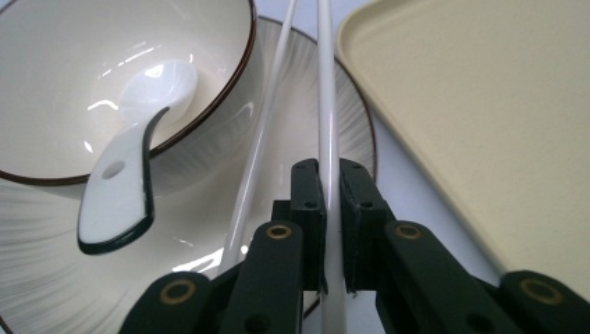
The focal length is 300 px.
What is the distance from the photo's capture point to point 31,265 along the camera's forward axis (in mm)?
136

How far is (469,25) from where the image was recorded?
18.8 centimetres

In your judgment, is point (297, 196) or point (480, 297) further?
point (297, 196)

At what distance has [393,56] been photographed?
0.18m

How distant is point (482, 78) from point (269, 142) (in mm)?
127

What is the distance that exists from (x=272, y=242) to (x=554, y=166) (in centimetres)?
15.5

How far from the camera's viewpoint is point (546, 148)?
0.15m

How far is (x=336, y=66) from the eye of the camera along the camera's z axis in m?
0.15

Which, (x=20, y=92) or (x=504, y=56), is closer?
(x=20, y=92)

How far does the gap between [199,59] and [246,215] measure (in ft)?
0.28

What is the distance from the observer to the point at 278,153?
0.16m

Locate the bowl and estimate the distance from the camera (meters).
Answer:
(105, 71), 0.149 meters

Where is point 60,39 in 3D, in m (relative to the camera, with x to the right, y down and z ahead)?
(-0.106, -0.058, 0.136)

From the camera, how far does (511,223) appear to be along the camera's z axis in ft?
0.45

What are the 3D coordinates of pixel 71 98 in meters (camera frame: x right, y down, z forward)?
(-0.104, -0.032, 0.139)

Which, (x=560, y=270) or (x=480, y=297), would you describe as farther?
(x=560, y=270)

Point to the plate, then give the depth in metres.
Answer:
[348, 117], 0.146 metres

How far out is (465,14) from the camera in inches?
7.55

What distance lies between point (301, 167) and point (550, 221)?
4.85 inches
